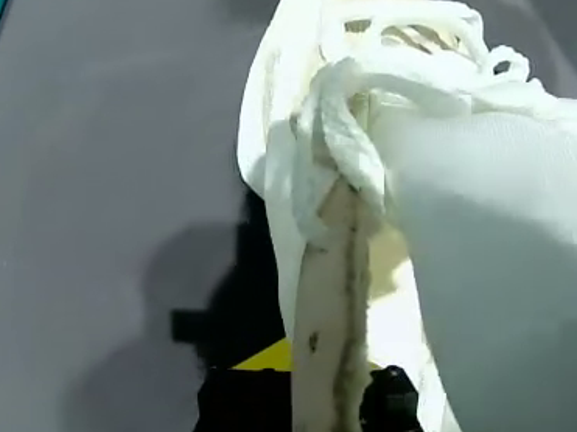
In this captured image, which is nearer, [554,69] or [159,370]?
[159,370]

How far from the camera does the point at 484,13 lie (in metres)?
0.180

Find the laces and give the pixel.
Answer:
(381, 80)

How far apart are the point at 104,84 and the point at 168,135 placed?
6.0cm

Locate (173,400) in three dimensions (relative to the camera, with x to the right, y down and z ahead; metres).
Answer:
(-0.065, 0.099, 0.152)

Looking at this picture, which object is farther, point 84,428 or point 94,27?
point 94,27

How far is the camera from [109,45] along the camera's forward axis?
168 millimetres

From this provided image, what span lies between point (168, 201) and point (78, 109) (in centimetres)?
8.8

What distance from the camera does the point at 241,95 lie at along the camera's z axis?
16.7 centimetres

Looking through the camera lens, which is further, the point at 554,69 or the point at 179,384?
the point at 554,69

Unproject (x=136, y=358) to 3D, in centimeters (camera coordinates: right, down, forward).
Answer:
(-8.5, 7.6, 15.3)

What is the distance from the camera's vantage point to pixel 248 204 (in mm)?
163

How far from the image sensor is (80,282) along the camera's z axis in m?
0.156

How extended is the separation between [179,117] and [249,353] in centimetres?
12.8

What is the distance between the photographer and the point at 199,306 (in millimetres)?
158

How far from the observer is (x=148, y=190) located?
0.162 meters

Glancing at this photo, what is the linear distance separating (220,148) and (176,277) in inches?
2.71

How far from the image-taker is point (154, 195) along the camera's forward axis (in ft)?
0.530
